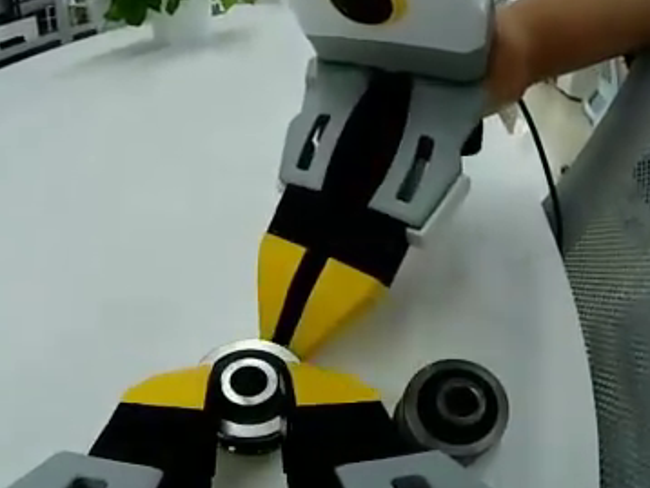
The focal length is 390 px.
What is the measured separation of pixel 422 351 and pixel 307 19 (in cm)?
14.6

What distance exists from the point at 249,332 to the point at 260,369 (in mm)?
40

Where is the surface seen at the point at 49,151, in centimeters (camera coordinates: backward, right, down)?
(-30.2, -27.1, -8.5)

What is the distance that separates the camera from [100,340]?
15.3 centimetres

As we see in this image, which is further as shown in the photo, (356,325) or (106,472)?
(356,325)

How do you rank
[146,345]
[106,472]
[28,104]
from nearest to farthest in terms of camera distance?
[106,472], [146,345], [28,104]

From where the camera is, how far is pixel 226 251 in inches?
8.29

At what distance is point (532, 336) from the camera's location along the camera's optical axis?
6.70 inches

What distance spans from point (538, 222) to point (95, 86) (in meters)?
0.608

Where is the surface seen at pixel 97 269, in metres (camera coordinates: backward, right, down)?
(-0.189, -0.126, 0.018)

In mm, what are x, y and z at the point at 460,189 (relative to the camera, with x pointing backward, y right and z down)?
(-136, 51, -19)

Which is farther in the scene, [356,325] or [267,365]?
[356,325]

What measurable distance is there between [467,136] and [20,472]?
21.8 centimetres

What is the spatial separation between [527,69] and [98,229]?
28.2 centimetres

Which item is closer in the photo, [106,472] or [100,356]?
[106,472]

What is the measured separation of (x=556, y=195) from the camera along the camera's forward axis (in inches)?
9.39

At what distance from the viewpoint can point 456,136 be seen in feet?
0.444

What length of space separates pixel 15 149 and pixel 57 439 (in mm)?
351

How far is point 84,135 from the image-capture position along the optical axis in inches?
13.08

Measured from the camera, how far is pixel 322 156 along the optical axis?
155 millimetres

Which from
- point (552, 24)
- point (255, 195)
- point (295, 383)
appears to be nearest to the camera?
point (295, 383)

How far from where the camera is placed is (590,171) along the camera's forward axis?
9.14 inches

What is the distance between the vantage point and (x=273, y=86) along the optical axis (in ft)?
1.487
